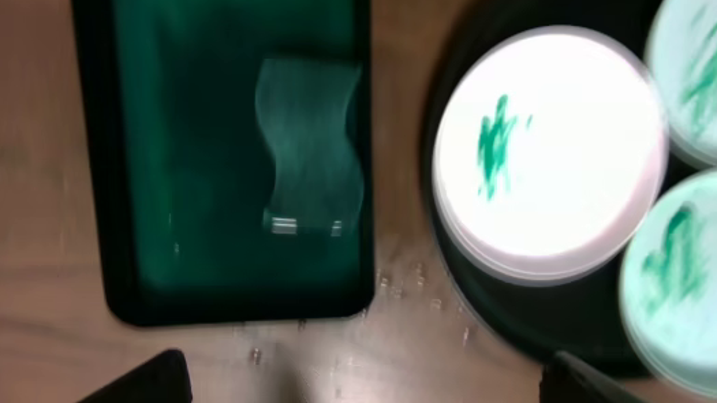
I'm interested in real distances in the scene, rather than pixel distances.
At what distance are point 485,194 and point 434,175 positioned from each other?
0.156 feet

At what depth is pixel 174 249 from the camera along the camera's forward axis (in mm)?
339

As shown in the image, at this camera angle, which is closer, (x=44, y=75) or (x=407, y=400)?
(x=44, y=75)

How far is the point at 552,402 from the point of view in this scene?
0.291 ft

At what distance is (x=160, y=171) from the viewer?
0.331 metres

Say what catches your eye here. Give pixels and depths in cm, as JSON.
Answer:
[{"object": "white plate", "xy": [548, 149], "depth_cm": 35.1}]

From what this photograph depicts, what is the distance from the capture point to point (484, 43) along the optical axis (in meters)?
0.338

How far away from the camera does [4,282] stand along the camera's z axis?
1.084 feet

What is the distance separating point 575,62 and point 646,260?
0.575ft

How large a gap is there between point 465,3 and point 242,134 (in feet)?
0.640

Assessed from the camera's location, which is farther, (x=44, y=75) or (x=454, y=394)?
(x=454, y=394)

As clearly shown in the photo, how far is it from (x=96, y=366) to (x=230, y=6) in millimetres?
294

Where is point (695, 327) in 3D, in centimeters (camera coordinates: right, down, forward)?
(28.7, 10.7, 36.5)

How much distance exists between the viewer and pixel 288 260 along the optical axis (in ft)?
1.142

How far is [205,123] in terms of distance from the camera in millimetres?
330

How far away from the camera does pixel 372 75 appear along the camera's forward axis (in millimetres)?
340

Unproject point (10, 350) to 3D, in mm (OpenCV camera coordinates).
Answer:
(-267, 114, 337)
